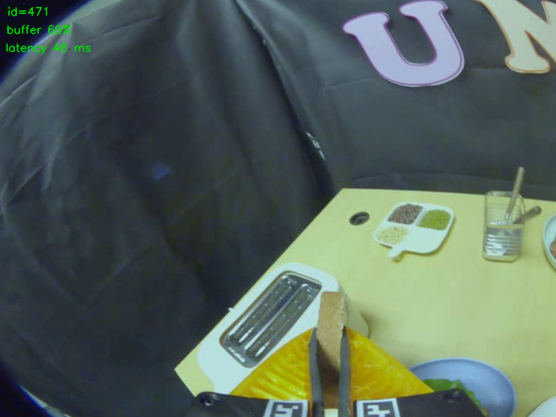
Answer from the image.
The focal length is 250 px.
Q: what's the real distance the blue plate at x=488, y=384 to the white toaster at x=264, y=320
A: 306mm
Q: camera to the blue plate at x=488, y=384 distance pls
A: 150mm
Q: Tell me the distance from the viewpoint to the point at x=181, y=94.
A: 637mm
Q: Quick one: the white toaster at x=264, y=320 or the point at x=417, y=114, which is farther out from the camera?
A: the point at x=417, y=114
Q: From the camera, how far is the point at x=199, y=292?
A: 693mm
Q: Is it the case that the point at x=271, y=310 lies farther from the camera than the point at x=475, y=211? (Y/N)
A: N
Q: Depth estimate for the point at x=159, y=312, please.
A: 616mm
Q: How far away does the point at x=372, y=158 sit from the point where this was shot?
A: 749mm
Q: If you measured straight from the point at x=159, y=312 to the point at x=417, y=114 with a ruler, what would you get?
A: 935mm
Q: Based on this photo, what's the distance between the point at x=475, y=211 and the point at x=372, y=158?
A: 389mm
